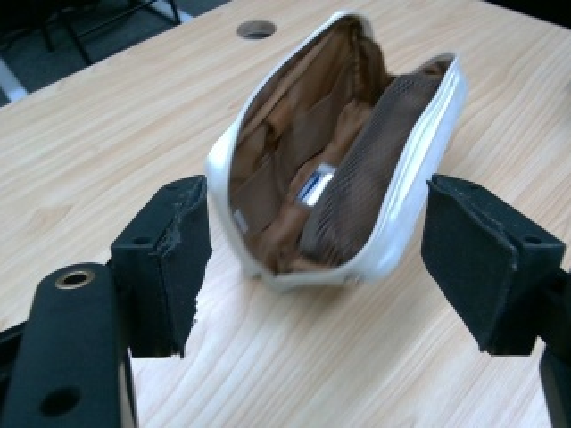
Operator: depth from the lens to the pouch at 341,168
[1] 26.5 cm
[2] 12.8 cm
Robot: 1
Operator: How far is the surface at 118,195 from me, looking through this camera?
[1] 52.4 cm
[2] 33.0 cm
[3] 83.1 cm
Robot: 2
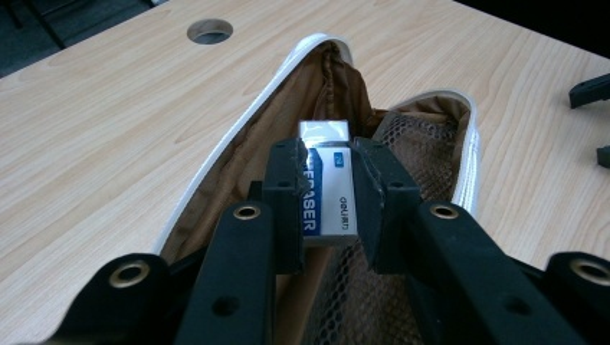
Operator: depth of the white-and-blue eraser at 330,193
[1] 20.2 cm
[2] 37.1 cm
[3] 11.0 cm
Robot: 3
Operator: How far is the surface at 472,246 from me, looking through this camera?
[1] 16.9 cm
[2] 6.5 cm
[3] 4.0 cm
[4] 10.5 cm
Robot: 2
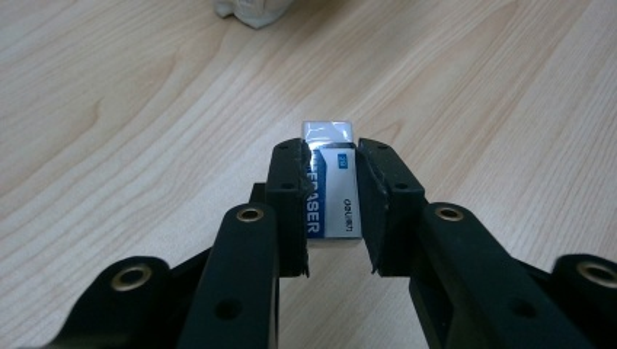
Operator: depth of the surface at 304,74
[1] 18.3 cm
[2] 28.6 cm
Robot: 1
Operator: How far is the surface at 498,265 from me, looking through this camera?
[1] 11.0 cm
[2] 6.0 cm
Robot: 2
